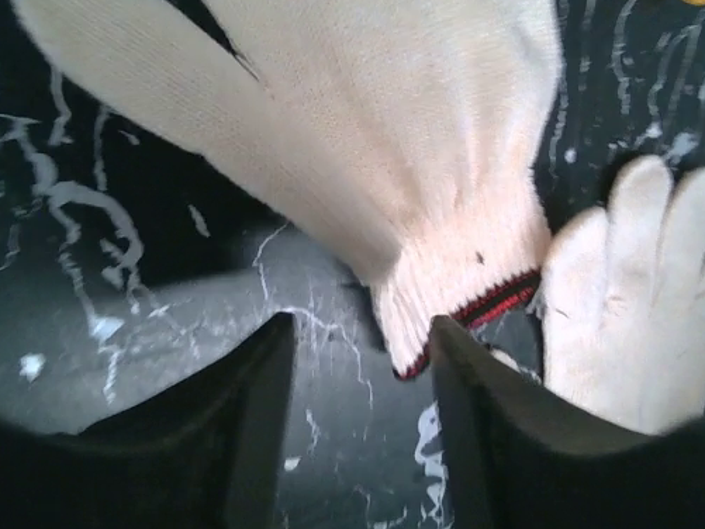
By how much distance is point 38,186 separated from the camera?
0.14 meters

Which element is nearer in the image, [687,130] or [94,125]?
[94,125]

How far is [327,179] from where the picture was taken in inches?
5.66

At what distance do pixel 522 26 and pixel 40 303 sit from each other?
0.15m

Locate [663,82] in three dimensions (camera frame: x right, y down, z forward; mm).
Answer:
(114, -67, 197)

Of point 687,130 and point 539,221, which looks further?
point 687,130

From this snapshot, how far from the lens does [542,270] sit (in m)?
0.20

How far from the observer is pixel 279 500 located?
20.0 cm

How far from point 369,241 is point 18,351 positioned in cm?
9.8

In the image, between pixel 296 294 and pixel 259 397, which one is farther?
pixel 296 294

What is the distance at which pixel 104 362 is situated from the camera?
0.517 ft

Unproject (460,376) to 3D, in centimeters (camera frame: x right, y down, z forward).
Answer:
(2.1, 2.1, 10.6)

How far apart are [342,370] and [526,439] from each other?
12.8cm

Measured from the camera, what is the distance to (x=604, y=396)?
0.24 meters

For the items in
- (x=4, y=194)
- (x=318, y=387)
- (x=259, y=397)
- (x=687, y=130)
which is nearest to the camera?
(x=259, y=397)

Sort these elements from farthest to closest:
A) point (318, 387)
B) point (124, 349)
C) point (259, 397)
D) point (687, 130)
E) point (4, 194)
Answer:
point (687, 130), point (318, 387), point (124, 349), point (4, 194), point (259, 397)

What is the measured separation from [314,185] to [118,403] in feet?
0.29

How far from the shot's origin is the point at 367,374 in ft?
0.64

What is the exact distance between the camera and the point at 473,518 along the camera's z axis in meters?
0.10

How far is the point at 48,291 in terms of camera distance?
0.477 ft

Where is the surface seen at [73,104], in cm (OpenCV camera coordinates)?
(-6.7, -3.8, 13.2)

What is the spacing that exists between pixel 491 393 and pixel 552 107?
127 millimetres

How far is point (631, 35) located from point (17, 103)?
0.613 feet
